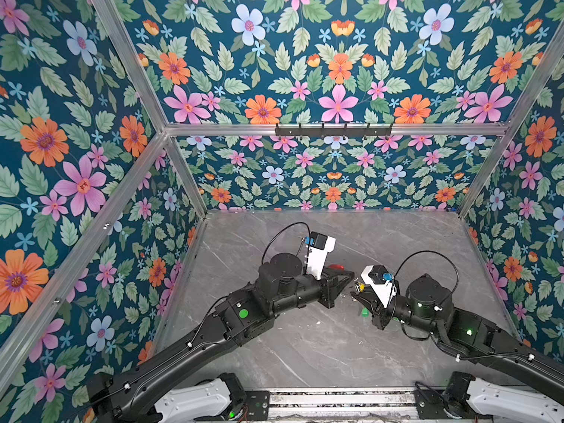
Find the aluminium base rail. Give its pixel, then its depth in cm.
(381, 404), 76.9 cm
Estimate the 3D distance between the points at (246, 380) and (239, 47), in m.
0.957
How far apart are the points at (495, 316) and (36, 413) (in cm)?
123.2
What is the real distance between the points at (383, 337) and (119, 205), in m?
0.858
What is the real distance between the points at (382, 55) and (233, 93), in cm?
46.6
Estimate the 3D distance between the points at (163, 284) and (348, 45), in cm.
98.7
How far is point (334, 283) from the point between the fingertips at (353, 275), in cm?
9.7
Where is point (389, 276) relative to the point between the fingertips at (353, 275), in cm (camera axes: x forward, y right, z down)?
-7.6, 6.0, -0.8
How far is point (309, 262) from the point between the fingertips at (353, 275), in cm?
12.6
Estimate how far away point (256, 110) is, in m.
0.913
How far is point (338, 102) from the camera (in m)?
0.893
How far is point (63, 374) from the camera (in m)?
0.607
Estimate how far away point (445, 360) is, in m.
0.841
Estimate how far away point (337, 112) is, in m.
0.921
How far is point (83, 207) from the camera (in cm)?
65.6
